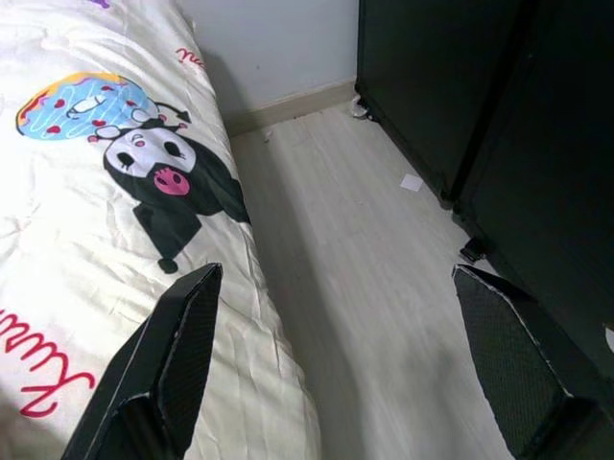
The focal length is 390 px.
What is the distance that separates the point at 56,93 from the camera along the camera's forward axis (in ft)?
1.55

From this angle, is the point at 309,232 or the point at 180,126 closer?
the point at 180,126

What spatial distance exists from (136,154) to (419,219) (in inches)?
28.11

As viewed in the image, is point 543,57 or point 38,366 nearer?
point 38,366

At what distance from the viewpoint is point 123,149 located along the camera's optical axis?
415 millimetres

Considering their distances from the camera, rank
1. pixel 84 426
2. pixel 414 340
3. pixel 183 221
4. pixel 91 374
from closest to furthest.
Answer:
pixel 84 426 → pixel 91 374 → pixel 183 221 → pixel 414 340

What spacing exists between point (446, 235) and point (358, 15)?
577 millimetres

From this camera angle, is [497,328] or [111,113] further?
[111,113]

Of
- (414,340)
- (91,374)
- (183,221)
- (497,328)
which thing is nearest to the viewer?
(497,328)

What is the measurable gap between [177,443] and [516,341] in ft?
0.23

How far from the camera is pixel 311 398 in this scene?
0.36 m

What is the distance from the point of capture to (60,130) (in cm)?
42.6

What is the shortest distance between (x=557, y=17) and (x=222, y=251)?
1.558 feet

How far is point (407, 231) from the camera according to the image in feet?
3.09

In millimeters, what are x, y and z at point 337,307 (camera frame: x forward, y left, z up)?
(843, -66, -178)

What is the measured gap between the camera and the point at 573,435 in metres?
0.07

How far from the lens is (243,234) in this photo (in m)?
0.43

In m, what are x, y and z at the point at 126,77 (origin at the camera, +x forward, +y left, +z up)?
(0.512, 0.239, 0.196)

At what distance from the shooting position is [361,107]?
1197 millimetres

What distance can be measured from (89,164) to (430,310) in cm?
68.2

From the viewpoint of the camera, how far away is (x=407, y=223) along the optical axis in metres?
0.95

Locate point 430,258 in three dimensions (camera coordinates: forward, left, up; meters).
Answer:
(0.890, -0.283, -0.076)

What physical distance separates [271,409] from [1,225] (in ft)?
0.93
